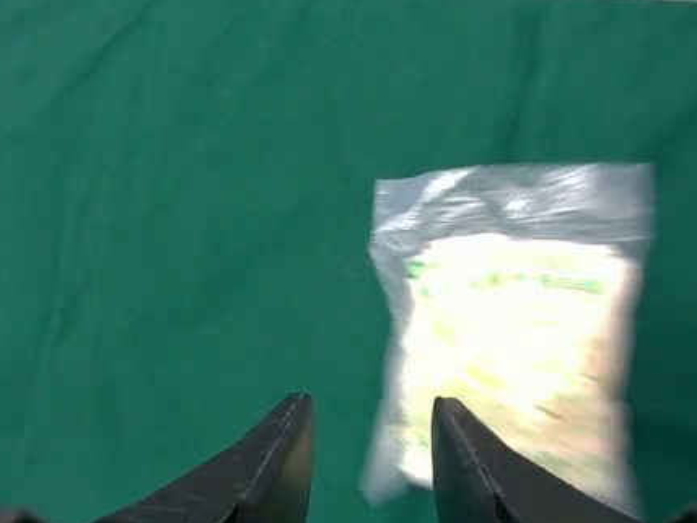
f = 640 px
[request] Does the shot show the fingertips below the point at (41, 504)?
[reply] No.
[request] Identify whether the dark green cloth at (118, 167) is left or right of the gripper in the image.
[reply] Left.
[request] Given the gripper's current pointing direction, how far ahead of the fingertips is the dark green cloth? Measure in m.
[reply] 0.161 meters.
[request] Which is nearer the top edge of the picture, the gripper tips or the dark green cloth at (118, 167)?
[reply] The dark green cloth at (118, 167).
